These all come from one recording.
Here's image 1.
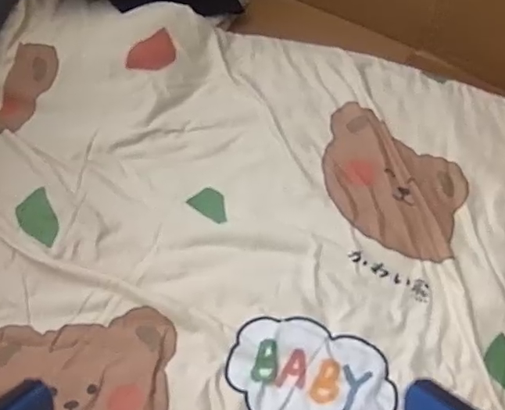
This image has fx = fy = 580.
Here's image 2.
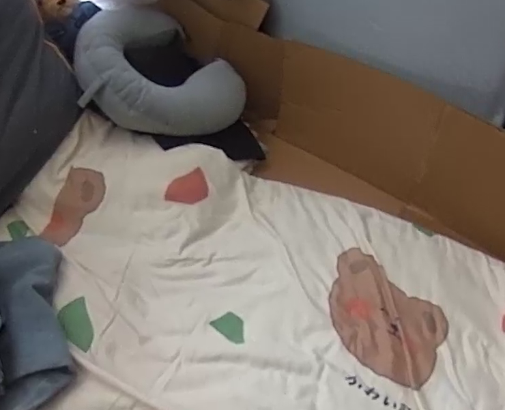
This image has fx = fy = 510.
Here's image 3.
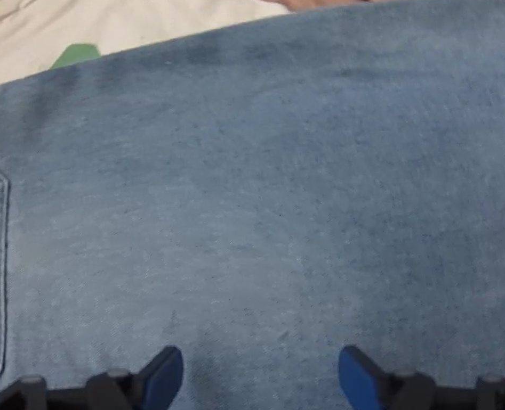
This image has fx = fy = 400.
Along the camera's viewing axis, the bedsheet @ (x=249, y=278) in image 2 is 73.8 cm out.
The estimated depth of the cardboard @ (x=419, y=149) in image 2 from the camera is 84.6 cm.
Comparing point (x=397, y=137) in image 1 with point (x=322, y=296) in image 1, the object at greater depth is point (x=397, y=137) in image 1.
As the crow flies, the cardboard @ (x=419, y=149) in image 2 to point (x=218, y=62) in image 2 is 37.4 cm.
